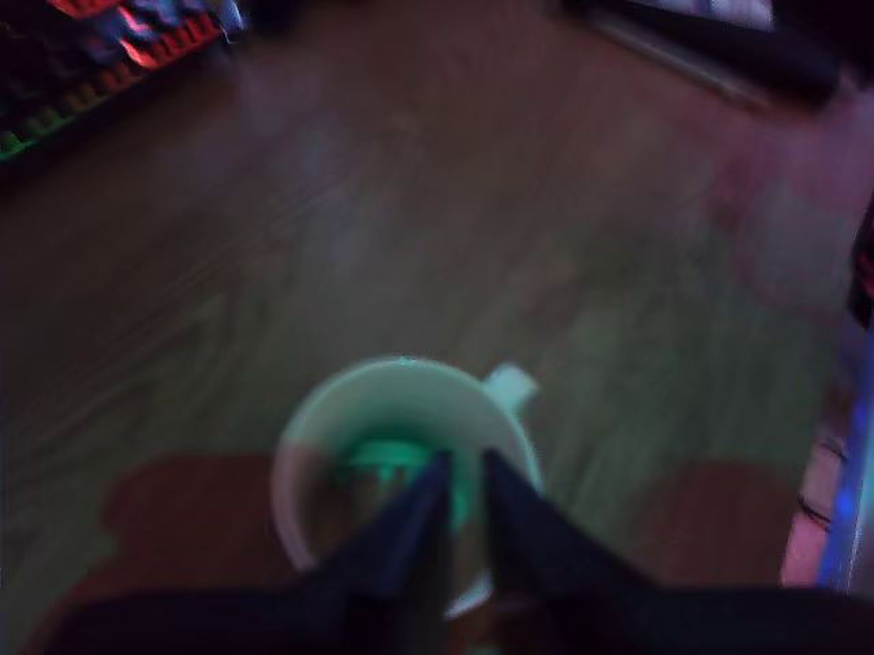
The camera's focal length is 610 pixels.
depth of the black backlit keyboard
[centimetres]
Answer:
32.6 cm or so.
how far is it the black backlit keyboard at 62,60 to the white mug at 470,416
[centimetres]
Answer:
About 29.3 cm.
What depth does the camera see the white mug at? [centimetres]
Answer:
It's roughly 22.0 cm from the lens.
